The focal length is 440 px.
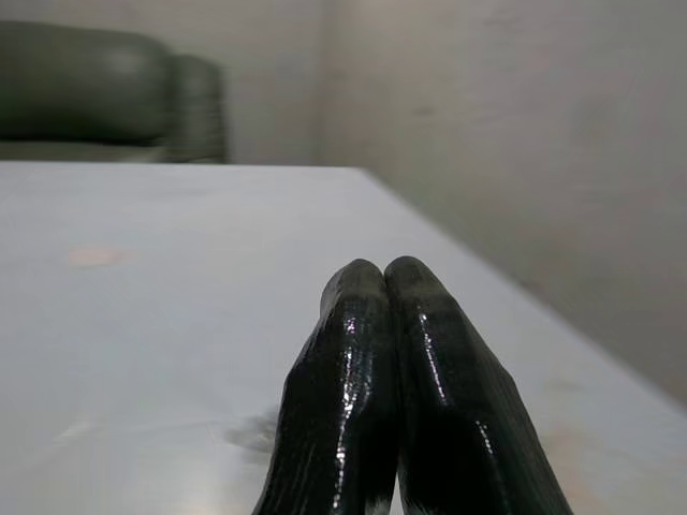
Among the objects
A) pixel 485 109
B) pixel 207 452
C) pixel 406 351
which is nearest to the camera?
pixel 406 351

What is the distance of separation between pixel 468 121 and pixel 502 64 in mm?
110

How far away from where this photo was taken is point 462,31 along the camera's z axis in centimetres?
82.9

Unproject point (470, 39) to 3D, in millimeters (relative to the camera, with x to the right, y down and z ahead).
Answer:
(237, -398, 815)

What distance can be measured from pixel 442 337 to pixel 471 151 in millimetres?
806

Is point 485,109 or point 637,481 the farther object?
point 485,109

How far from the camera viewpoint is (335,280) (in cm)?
9.8

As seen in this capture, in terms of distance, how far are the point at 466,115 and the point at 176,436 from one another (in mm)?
770

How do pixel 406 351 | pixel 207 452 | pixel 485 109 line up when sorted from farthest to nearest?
1. pixel 485 109
2. pixel 207 452
3. pixel 406 351

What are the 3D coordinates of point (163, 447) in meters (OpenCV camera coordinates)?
(-0.083, 0.090, 0.201)

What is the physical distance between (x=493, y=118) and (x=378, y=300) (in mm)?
800

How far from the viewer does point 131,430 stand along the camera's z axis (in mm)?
208

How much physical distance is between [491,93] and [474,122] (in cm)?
5.6

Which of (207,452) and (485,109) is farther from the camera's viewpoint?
(485,109)

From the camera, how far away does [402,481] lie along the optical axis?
0.067 metres

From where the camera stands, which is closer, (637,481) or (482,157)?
(637,481)

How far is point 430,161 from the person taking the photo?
90.6cm

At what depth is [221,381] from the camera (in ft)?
0.811

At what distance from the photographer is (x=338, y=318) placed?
0.069 metres

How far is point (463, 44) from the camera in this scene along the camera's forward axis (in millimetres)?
827

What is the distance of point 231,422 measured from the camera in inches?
8.63

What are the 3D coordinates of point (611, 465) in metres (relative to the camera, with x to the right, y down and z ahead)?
(0.135, 0.107, 0.221)

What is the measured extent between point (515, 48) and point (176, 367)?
778 mm
